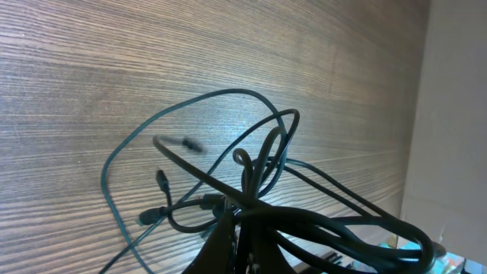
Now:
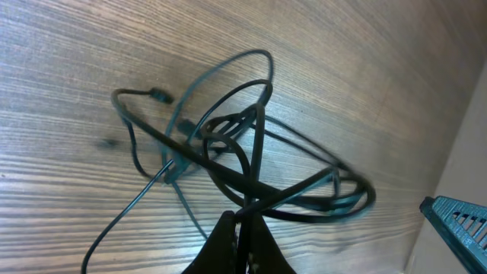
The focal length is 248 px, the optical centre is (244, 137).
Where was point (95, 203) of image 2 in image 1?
[21, 244]
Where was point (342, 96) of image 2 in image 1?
[286, 73]
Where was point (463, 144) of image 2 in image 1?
[426, 97]
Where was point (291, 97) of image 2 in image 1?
[228, 85]
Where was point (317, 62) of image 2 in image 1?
[248, 43]
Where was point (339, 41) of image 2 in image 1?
[267, 18]
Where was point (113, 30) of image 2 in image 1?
out of view
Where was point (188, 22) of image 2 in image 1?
[81, 27]
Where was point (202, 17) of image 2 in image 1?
[98, 19]
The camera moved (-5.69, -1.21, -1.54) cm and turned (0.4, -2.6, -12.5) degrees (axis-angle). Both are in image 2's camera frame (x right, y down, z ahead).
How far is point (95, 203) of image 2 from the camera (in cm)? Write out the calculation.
In image 1: (21, 244)
Lens distortion: small
With the camera's turn undone = (21, 244) rotated by (-0.4, 2.6, 12.5) degrees = (23, 194)
Parallax in x = 23 - 95 = -72 px
Pixels from centre = 23 - 244 = -221 px
Depth = (focal length · move right - pixels from centre · move ahead) / parallax = (248 · (-5.69) - (-221) · (-1.54)) / (-72) = (-1411.12 - 340.34) / (-72) = -1751.46 / (-72) = 24.3 cm
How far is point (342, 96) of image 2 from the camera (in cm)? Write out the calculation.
In image 1: (286, 73)
Lens distortion: small
With the camera's turn undone = (286, 73) rotated by (-0.4, 2.6, 12.5) degrees = (310, 86)
Parallax in x = 310 - 342 = -32 px
Pixels from centre = 310 - 244 = 66 px
Depth = (focal length · move right - pixels from centre · move ahead) / parallax = (248 · (-5.69) - 66 · (-1.54)) / (-32) = (-1411.12 - (-101.64)) / (-32) = -1309.48 / (-32) = 40.9 cm
